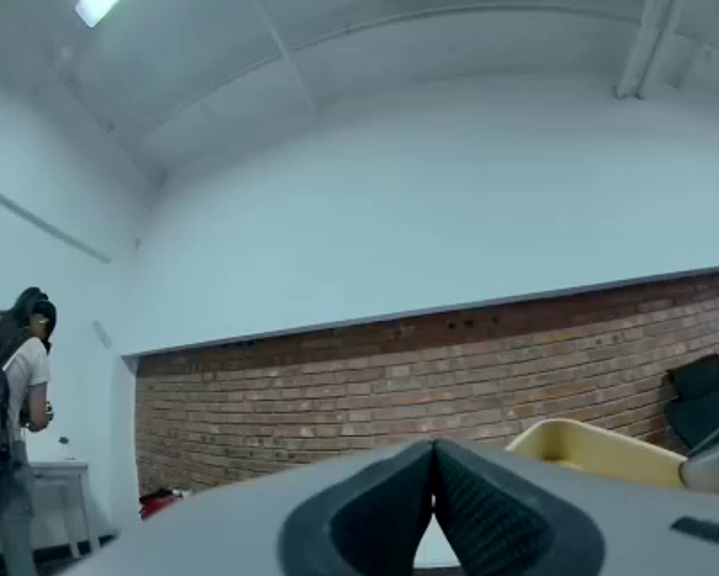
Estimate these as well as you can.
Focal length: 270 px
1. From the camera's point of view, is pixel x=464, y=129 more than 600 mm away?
yes
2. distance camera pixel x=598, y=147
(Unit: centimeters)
approx. 100.2 cm
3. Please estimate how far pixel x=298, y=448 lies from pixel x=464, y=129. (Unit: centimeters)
approx. 184.9 cm
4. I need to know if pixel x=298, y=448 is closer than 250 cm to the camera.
yes
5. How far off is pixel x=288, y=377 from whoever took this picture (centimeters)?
approx. 130.2 cm
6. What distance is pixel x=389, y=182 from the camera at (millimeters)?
approx. 1332 mm
